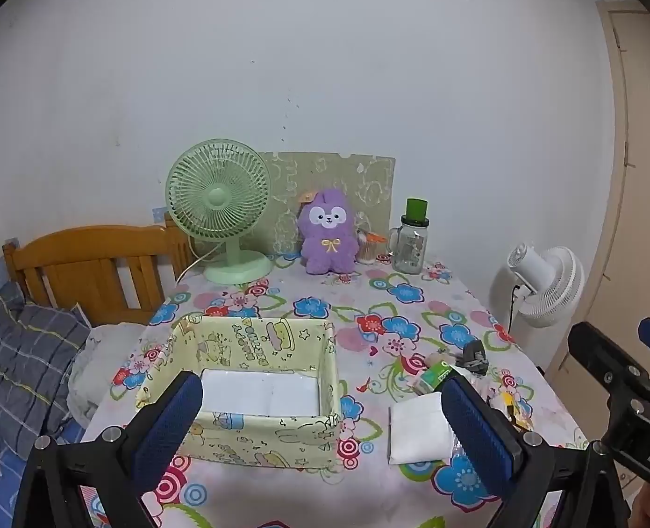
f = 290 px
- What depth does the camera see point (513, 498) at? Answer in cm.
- 3.9 cm
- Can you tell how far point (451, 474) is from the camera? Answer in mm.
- 236 mm
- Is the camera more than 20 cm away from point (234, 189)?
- yes
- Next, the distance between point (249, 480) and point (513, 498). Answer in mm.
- 288 mm
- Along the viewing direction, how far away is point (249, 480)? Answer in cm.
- 23.2 cm
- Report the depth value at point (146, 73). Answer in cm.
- 56.0 cm
